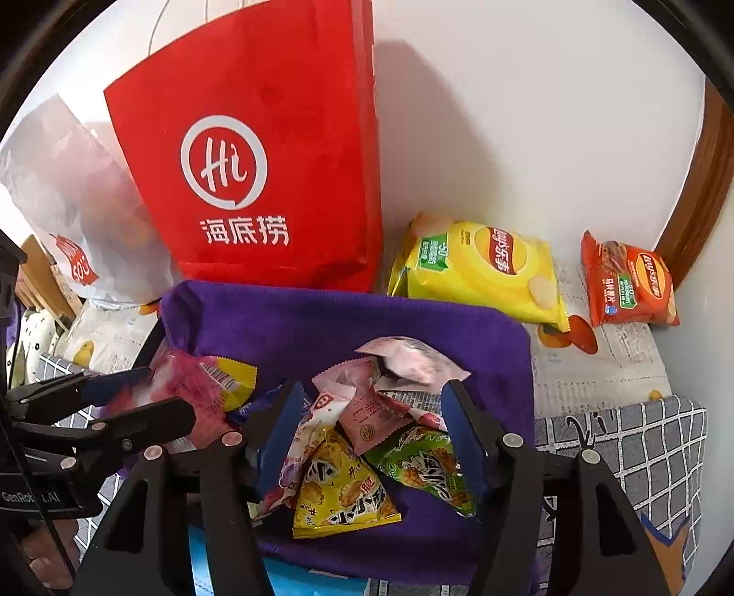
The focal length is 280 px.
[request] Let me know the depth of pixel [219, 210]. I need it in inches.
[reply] Maybe 8.1 in.
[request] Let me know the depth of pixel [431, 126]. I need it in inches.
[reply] Maybe 9.3 in.
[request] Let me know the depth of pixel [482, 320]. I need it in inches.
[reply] Maybe 8.7 in.
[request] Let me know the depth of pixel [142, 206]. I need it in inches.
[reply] Maybe 9.1 in.
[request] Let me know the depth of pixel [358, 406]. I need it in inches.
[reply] Maybe 7.2 in.
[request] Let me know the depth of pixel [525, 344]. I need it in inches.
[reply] Maybe 8.4 in.
